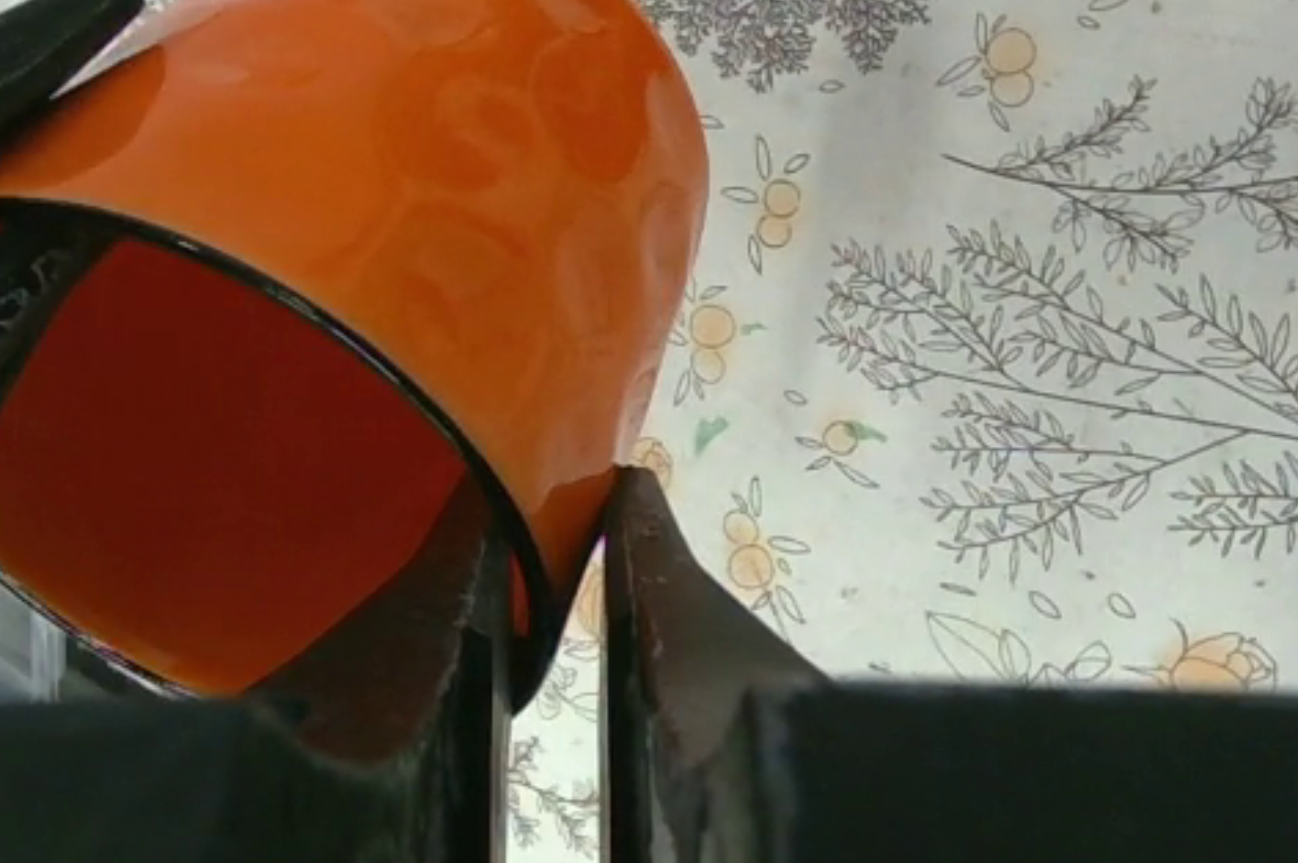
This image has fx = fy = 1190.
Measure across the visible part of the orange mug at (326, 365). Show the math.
True size ≈ 10.6 cm
Edge pixels: (37, 601), (682, 78)
Apparent size = √((682 − 37)² + (601 − 78)²) = 830 px
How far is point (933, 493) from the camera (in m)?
0.27
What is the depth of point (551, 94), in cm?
13.3
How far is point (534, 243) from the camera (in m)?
0.12
